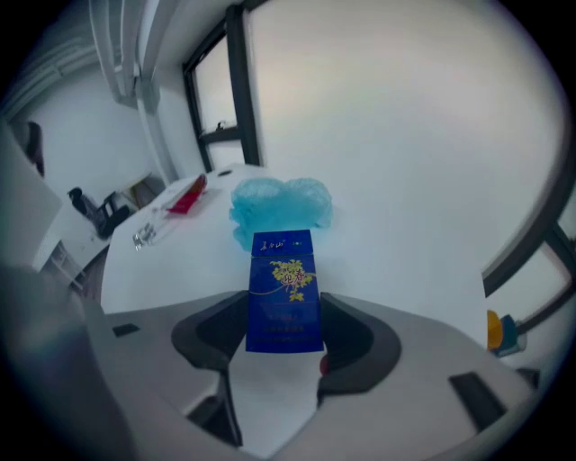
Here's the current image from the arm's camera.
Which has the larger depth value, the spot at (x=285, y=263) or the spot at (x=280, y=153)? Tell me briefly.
I'd go with the spot at (x=280, y=153).
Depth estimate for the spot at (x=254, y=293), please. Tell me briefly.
The camera is 9.6 cm from the spot at (x=254, y=293).
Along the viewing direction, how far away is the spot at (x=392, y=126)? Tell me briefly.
Estimated at 36.3 cm.
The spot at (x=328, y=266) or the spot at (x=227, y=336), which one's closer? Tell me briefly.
Closer: the spot at (x=227, y=336)
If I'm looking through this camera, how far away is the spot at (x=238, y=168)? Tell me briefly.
I'd say 50.2 cm.
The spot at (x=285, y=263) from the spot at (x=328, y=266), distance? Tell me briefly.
Around 8.9 cm, point to point.
